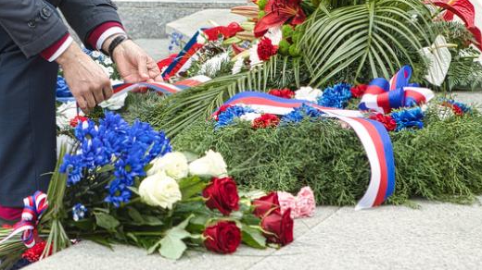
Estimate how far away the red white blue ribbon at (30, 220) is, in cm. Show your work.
Edges: (42, 191), (26, 247)
Actual size ≈ 14.3 cm
Size in the image = sqrt((42 - 26)^2 + (247 - 191)^2) = 58 px
Focal length ≈ 1240 px
Distance = focal length * actual size / size in the image = 1240 * 14.3 / 58 = 305.7 cm
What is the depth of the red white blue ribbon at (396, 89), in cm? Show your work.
Edges: (359, 108), (433, 93)
Actual size ≈ 24.0 cm
Size in the image = sqrt((433 - 359)^2 + (108 - 93)^2) = 76 px
Distance = focal length * actual size / size in the image = 1240 * 24.0 / 76 = 391.6 cm
